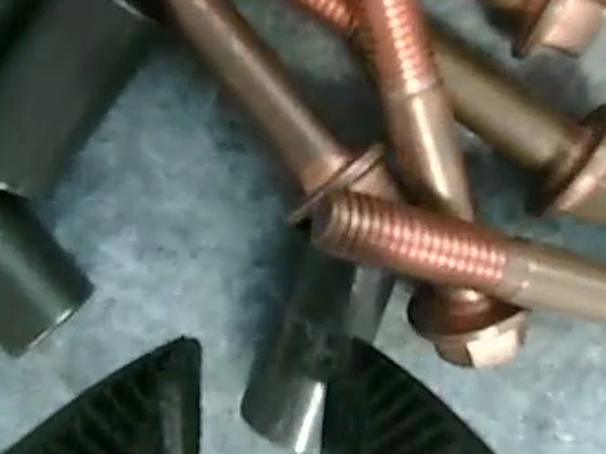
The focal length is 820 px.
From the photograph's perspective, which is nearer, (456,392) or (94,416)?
(94,416)

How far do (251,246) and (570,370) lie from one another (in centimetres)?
5.8

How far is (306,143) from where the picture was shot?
0.404ft

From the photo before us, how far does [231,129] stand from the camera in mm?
135

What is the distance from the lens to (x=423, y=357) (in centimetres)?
14.4

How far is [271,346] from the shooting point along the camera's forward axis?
13.5 cm

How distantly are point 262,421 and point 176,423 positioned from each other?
0.022 metres

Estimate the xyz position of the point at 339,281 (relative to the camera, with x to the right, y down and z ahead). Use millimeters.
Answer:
(6, 8, 128)

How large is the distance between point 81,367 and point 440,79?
79 mm

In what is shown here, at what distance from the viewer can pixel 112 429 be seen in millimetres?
107

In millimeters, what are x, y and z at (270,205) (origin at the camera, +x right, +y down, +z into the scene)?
(-6, -4, 138)

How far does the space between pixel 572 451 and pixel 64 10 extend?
0.111 metres

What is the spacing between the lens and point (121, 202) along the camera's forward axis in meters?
0.138

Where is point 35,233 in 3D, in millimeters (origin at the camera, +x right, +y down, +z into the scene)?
(-43, 1, 130)

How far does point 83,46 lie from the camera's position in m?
0.118

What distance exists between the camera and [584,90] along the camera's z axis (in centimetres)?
13.3

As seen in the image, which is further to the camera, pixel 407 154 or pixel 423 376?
pixel 423 376

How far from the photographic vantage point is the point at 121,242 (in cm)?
14.0

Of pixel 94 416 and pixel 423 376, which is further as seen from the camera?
pixel 423 376

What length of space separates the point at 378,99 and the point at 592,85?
3.4 centimetres

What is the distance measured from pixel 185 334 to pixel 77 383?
0.072 ft
